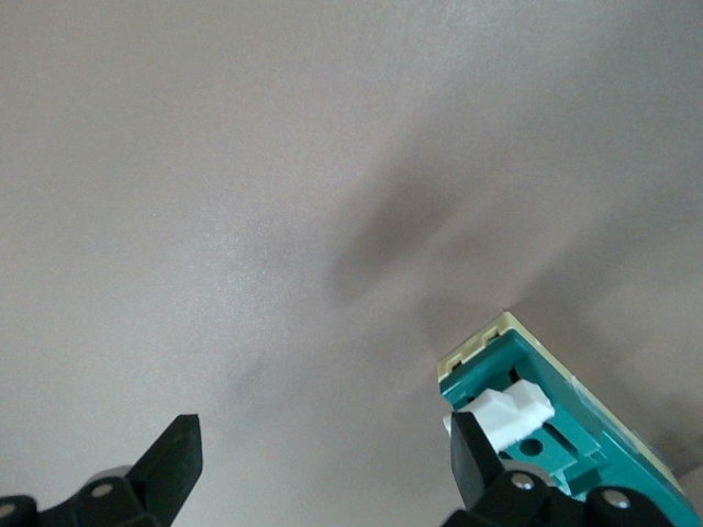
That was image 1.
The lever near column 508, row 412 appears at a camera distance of 15.5 centimetres.
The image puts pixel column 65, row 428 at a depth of 27.4 centimetres.
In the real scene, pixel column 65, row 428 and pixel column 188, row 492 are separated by 19.5 centimetres, point to point.
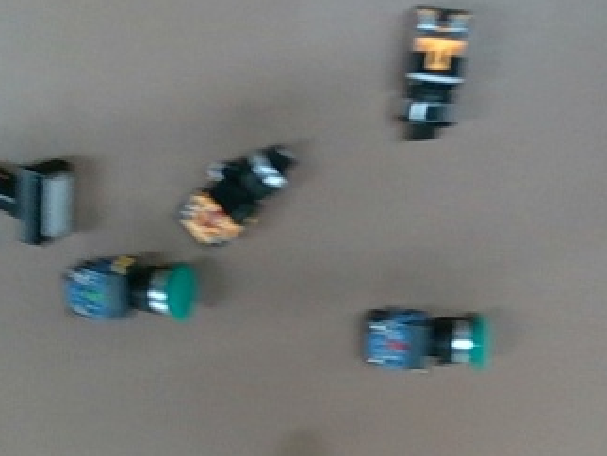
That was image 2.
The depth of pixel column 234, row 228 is 46.3 centimetres.
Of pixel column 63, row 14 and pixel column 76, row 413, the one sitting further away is pixel column 76, row 413.
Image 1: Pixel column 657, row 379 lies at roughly 19.4 centimetres from the camera.
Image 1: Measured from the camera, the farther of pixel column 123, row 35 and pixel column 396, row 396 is pixel column 396, row 396.
